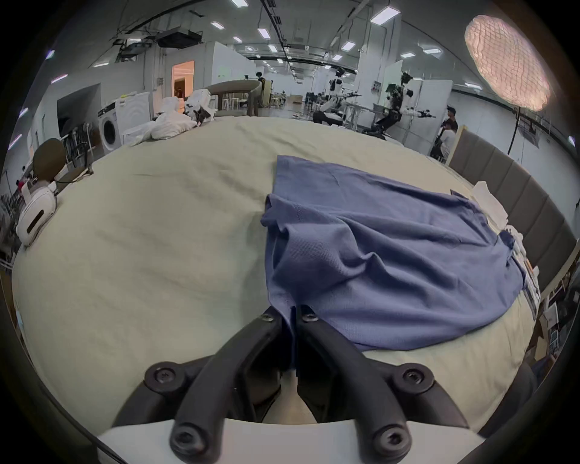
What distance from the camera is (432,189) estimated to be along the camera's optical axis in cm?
36.0

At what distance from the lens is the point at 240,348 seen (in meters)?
0.062

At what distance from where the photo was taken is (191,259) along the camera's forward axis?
5.18 inches

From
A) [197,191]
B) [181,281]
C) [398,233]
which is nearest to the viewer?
[181,281]

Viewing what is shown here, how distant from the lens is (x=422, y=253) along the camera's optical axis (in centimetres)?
16.5

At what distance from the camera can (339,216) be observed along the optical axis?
180mm

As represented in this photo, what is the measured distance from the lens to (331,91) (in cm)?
289.4

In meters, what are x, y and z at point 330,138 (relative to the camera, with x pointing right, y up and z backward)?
(0.137, 0.316, -0.514)

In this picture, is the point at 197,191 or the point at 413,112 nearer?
the point at 197,191

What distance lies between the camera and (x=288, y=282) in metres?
0.118

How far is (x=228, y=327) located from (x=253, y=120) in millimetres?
817

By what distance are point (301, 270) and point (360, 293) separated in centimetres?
5.4

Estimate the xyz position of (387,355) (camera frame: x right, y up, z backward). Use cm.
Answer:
(7.4, -9.5, -9.5)

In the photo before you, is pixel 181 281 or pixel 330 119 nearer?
pixel 181 281

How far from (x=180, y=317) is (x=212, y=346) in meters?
0.032

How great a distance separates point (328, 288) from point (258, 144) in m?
0.361

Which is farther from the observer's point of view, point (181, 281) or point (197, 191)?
point (197, 191)

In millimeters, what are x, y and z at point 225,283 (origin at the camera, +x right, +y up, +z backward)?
(-50, -39, -122)

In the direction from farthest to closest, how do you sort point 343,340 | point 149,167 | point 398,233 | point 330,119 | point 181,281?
point 330,119, point 149,167, point 398,233, point 181,281, point 343,340

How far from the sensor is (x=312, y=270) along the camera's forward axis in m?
0.119

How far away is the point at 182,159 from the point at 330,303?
1.179ft

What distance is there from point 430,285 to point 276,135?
49.6 cm

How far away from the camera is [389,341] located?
0.328 ft
